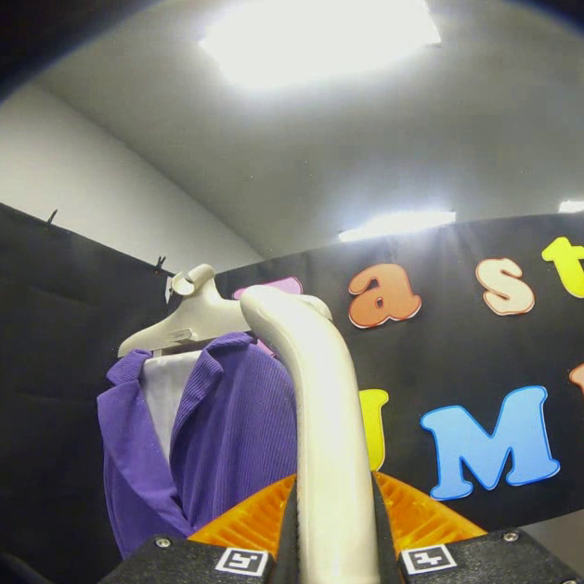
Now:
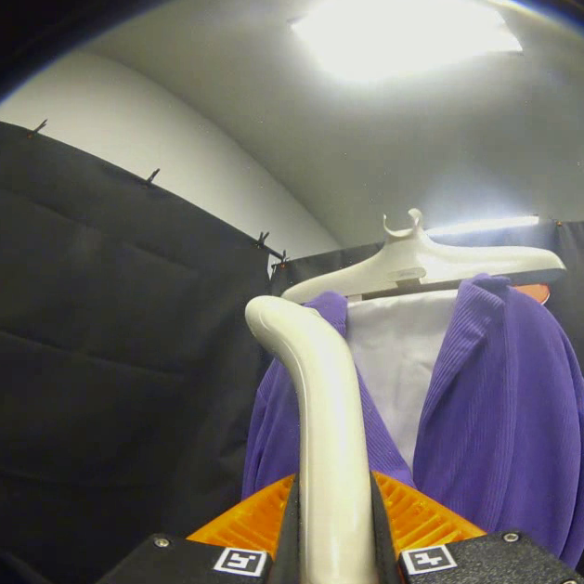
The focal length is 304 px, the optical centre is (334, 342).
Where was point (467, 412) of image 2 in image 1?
[199, 453]
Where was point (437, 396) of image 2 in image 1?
[175, 440]
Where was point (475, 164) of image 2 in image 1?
[385, 166]
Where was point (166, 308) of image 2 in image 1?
[70, 344]
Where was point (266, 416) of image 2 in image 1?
[105, 446]
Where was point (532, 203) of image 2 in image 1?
[447, 201]
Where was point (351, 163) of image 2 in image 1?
[259, 174]
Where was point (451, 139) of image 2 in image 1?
[359, 143]
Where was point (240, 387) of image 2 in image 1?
hidden
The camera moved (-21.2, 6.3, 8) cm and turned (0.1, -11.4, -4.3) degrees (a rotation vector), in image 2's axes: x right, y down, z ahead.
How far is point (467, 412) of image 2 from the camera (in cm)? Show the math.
In image 1: (199, 453)
Lens distortion: too large to triangulate
Estimated depth ≈ 23.6 cm
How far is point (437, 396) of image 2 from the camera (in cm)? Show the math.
In image 1: (175, 440)
Lens distortion: too large to triangulate
Estimated depth ≈ 24.1 cm
